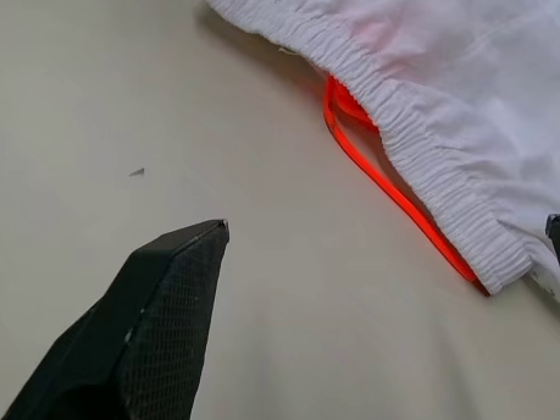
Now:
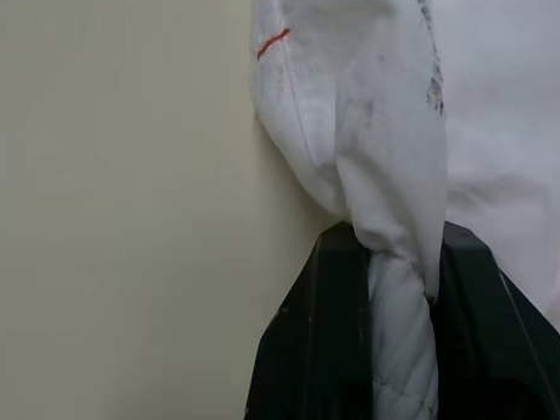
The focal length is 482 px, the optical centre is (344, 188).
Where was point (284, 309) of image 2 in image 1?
on the gripper
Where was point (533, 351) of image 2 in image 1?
on the gripper
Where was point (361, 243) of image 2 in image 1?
on the gripper
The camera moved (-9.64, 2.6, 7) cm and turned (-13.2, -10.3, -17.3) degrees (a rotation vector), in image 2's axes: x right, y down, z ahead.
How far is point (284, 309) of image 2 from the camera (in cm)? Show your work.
Match in image 1: it moves with the camera, so can't triangulate
Depth by eye ≈ 6.3 cm
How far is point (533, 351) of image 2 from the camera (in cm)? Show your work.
Match in image 1: it moves with the camera, so can't triangulate
Depth by eye ≈ 5.9 cm
